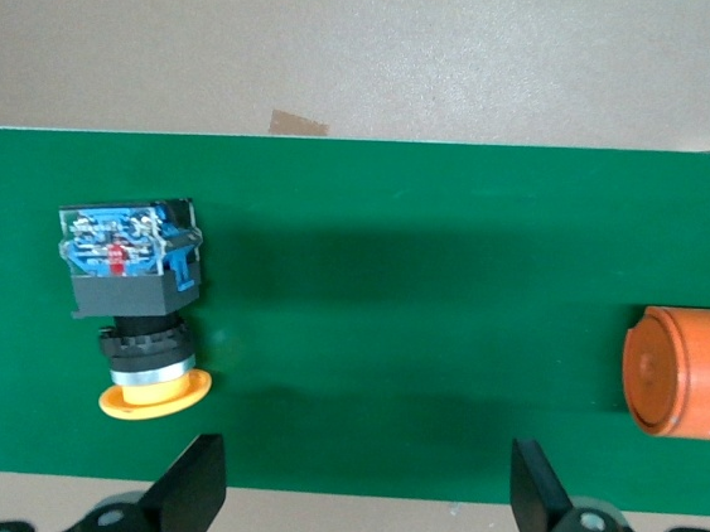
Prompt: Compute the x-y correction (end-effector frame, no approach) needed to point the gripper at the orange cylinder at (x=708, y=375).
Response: 10.7 cm to the right, then 2.8 cm up

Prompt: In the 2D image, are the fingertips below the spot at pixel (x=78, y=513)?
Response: no

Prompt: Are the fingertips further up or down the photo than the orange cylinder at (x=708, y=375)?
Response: down

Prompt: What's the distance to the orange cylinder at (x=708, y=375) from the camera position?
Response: 15.3 cm

